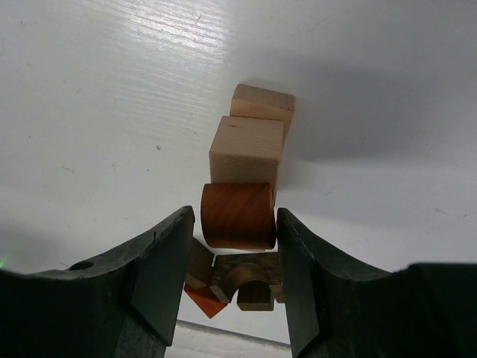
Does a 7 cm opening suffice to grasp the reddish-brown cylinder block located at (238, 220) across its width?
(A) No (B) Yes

(B)

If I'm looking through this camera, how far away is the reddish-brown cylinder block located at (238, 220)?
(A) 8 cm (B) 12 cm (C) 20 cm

(B)

